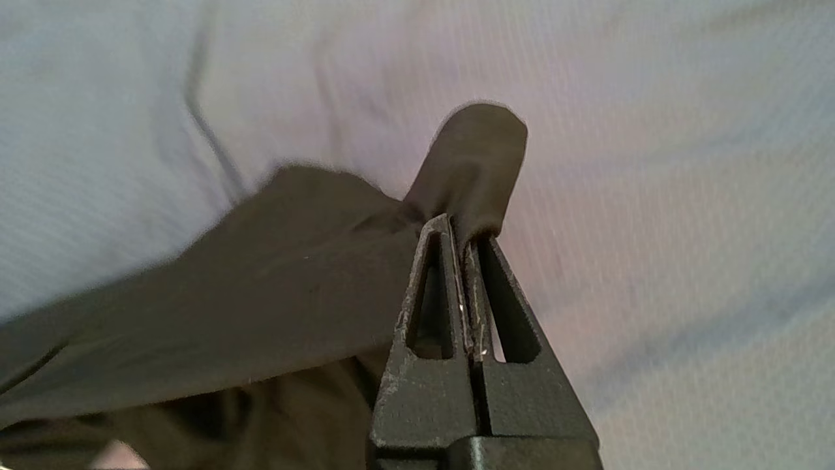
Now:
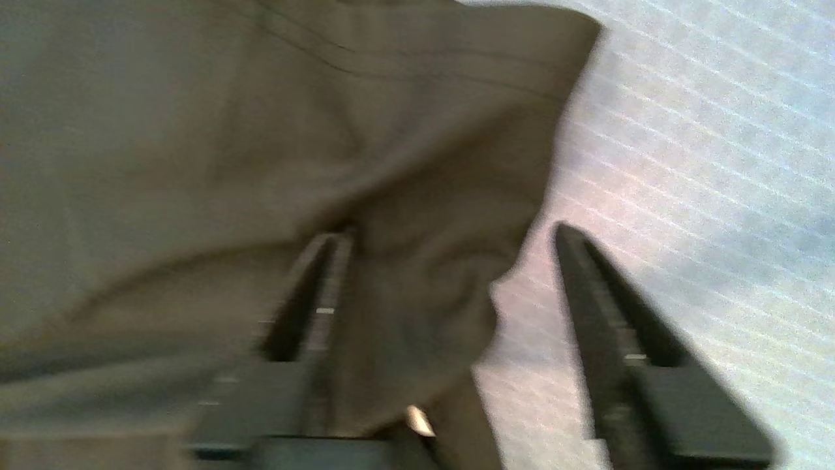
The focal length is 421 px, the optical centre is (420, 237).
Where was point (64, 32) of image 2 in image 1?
[307, 264]
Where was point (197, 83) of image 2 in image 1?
[365, 284]
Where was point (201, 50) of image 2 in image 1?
[368, 270]
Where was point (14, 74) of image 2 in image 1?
[280, 283]
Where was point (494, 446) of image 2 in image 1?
out of view
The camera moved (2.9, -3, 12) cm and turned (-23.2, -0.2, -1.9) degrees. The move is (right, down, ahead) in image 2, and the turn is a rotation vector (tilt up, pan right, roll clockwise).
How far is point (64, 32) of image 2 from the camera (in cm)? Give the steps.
Same point in image 1: (307, 264)
Lens distortion: small
With the camera's turn undone = (307, 264) rotated by (23.2, 0.2, 1.9) degrees = (304, 84)
Shift in x = 304 − 64 = 240 px
Pixels from centre = 304 − 420 = -116 px
Depth = (focal length × move right − pixels from centre × move ahead) / shift = (421 × 2.9 − (-116) × 12) / 240 = (1220.9 − (-1392)) / 240 = 2612.9 / 240 = 10.9 cm
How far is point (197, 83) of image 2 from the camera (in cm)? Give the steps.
Same point in image 1: (365, 284)
Lens distortion: small
With the camera's turn undone = (365, 284) rotated by (23.2, 0.2, 1.9) degrees = (366, 108)
Shift in x = 366 − 197 = 169 px
Pixels from centre = 366 − 420 = -54 px
Depth = (focal length × move right − pixels from centre × move ahead) / shift = (421 × 2.9 − (-54) × 12) / 169 = (1220.9 − (-648)) / 169 = 1868.9 / 169 = 11.1 cm
